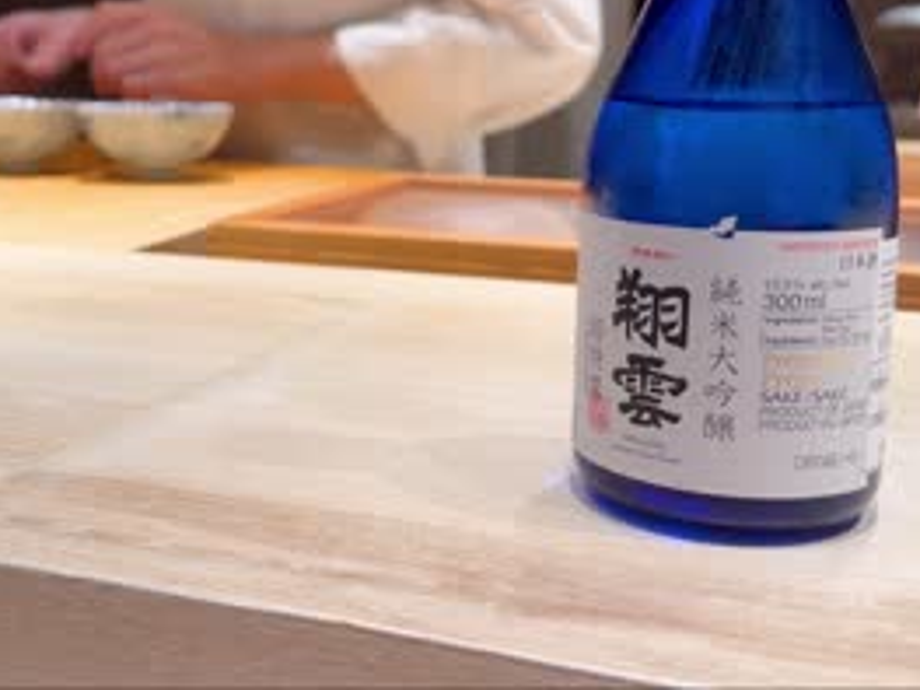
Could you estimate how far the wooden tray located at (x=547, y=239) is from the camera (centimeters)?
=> 122.0 cm
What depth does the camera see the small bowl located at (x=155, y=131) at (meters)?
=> 1.538 m
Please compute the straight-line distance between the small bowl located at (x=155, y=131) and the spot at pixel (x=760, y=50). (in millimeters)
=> 730 mm
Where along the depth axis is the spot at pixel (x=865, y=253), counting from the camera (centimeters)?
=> 84.8 cm
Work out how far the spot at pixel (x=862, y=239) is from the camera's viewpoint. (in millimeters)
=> 847 mm
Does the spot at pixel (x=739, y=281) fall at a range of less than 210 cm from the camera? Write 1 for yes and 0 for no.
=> 1
